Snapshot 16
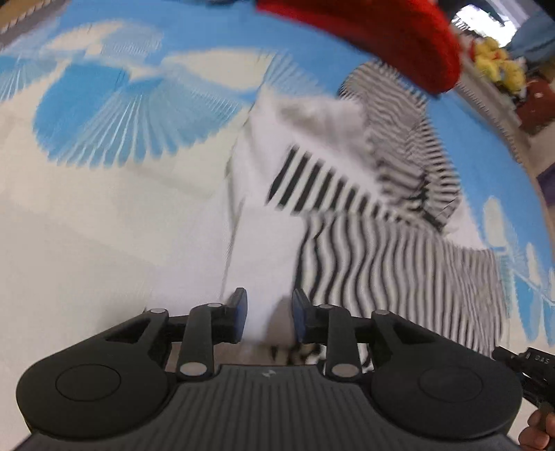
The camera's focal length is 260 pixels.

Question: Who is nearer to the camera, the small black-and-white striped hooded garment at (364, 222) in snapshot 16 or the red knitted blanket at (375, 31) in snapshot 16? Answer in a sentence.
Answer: The nearer one is the small black-and-white striped hooded garment.

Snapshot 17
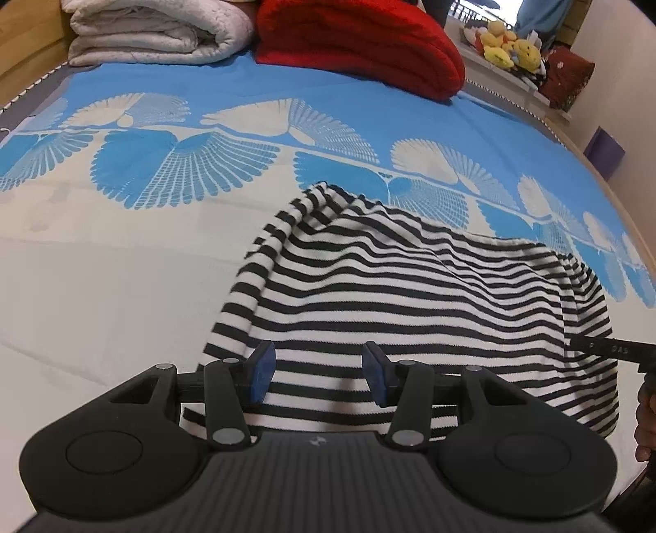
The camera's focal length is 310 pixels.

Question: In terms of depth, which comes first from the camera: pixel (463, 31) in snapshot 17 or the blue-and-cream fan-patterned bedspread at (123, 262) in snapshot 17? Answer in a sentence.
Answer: It's the blue-and-cream fan-patterned bedspread at (123, 262) in snapshot 17.

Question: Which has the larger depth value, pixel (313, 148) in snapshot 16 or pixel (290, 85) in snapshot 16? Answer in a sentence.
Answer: Pixel (290, 85) in snapshot 16 is further.

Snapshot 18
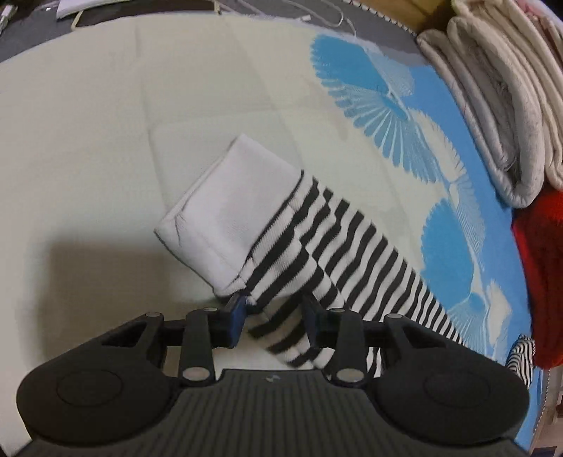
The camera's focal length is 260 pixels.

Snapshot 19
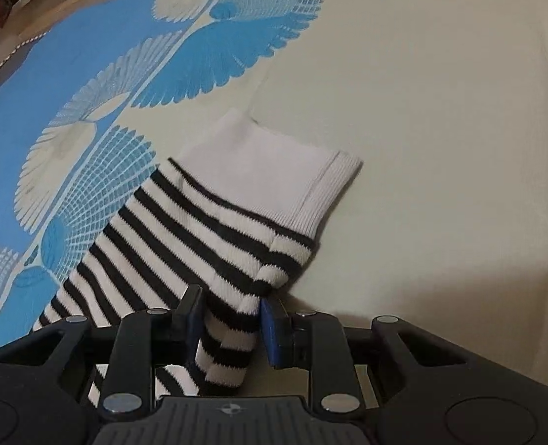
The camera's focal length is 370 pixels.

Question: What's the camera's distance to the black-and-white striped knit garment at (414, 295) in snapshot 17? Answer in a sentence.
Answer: The black-and-white striped knit garment at (414, 295) in snapshot 17 sits about 234 millimetres away.

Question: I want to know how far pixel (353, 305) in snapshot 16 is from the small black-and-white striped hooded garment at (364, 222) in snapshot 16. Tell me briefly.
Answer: Straight line: 89 millimetres.

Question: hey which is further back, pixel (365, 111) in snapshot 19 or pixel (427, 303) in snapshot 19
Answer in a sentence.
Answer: Pixel (365, 111) in snapshot 19 is more distant.

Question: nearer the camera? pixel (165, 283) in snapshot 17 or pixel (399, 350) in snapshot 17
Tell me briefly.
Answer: Pixel (399, 350) in snapshot 17, it seems.

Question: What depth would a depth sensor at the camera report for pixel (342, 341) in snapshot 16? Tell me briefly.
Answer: 74 millimetres or so.

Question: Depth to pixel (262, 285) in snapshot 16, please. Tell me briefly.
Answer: 199 millimetres, roughly.

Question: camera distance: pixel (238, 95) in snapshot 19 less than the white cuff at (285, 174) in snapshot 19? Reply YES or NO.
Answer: NO

